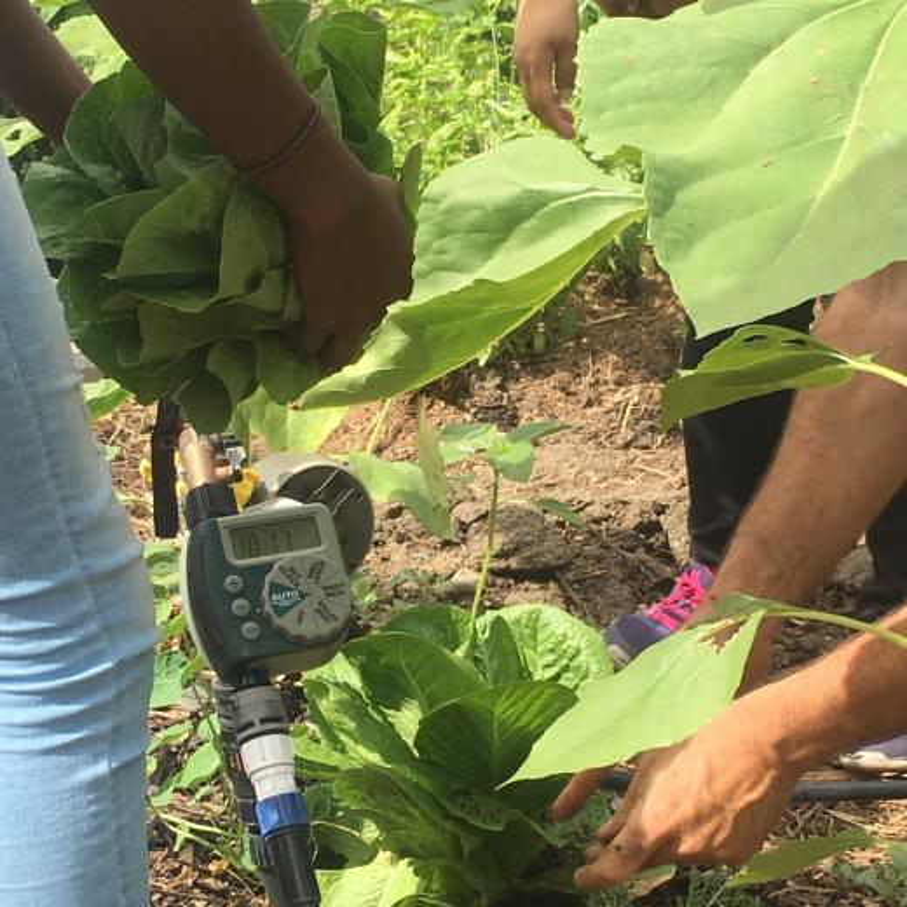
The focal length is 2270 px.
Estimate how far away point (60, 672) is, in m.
1.358
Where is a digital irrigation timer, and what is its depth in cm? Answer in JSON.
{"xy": [271, 583], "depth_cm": 154.7}
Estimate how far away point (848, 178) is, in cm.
92.1
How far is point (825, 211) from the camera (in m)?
0.916
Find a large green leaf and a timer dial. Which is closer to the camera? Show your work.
Large green leaf: pixel (485, 260), depth ≈ 113.1 cm
Timer dial: pixel (307, 599), depth ≈ 155.9 cm
Comparison: 113.1 < 155.9
Closer to the camera: large green leaf
